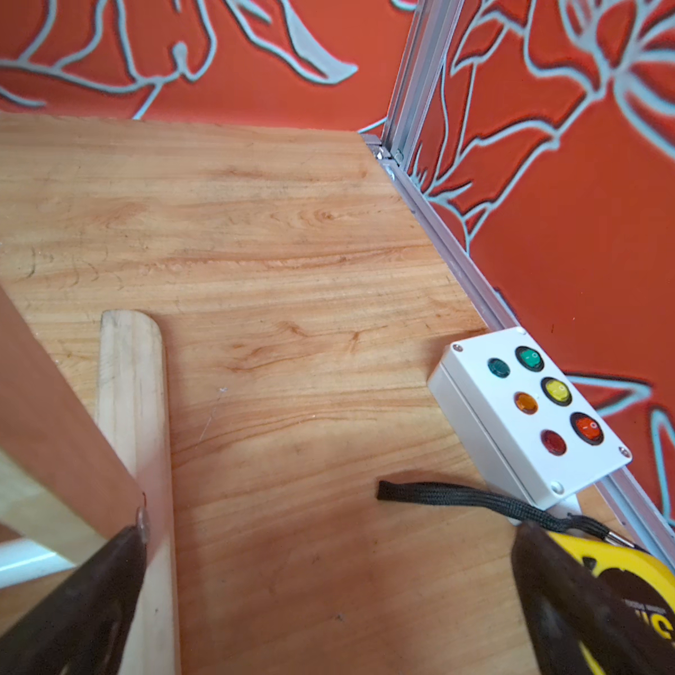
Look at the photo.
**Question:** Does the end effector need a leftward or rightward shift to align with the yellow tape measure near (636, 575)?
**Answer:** Right

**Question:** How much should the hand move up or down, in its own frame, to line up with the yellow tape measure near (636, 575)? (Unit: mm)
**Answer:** 73 mm down

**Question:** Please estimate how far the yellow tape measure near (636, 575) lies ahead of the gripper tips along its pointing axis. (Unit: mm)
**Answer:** 40 mm

